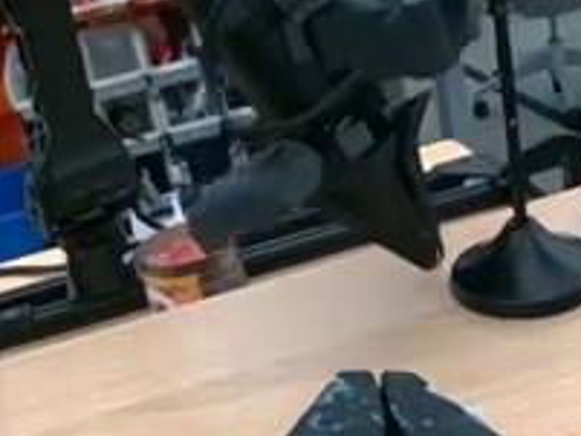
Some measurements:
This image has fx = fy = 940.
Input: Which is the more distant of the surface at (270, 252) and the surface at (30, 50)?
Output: the surface at (270, 252)
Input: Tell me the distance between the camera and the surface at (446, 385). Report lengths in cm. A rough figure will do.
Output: 37 cm
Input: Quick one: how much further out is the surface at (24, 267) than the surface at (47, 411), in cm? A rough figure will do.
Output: 51 cm
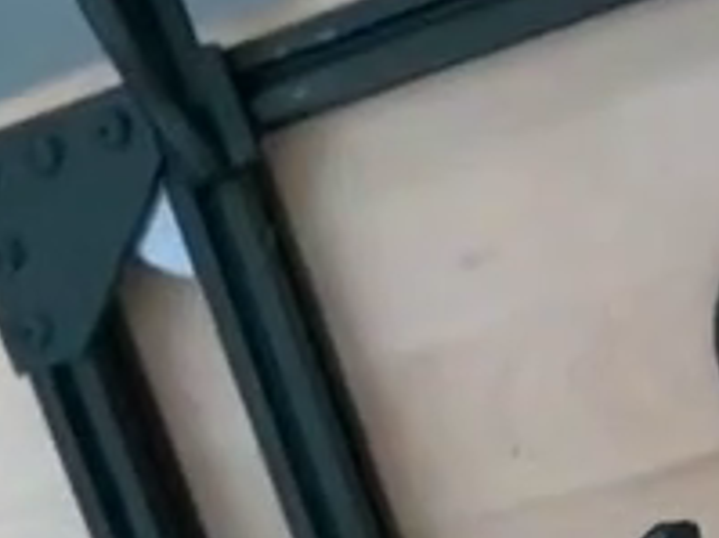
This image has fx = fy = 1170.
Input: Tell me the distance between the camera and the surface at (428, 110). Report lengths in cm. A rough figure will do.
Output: 30 cm
